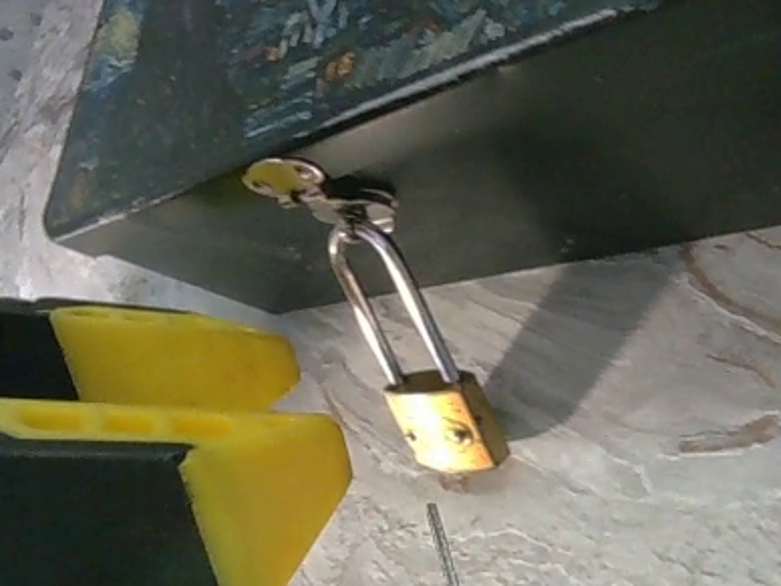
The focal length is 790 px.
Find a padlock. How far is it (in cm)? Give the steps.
Location: (441, 409)
Endpoints: (347, 221), (471, 470)
Size in pixels = √((471 − 347)² + (470 − 221)²) = 278 px
Actual size ≈ 7.3 cm
Depth = focal length × actual size ÷ size in pixels = 790 × 7.3 ÷ 278 = 20.7 cm
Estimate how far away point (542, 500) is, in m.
0.21
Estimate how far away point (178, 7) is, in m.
0.23
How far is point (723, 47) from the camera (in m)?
0.12
